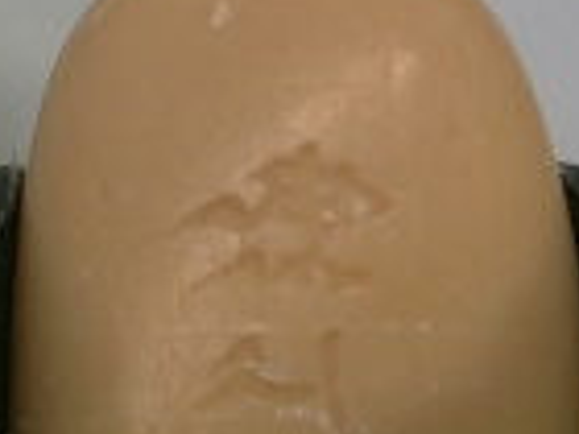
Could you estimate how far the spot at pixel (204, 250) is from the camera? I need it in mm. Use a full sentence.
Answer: The spot at pixel (204, 250) is at a depth of 77 millimetres.
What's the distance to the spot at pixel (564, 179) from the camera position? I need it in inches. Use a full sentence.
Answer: The distance from the camera to the spot at pixel (564, 179) is 3.8 inches.
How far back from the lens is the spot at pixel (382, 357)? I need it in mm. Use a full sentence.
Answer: Looking through the camera, the spot at pixel (382, 357) is about 75 millimetres away.
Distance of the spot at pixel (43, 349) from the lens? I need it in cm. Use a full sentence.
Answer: Looking through the camera, the spot at pixel (43, 349) is about 7.9 centimetres away.
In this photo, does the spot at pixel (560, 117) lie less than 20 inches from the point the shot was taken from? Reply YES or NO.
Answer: YES
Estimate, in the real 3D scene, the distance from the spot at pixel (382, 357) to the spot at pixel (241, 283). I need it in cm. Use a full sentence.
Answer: distance from the spot at pixel (382, 357) to the spot at pixel (241, 283) is roughly 1.3 centimetres
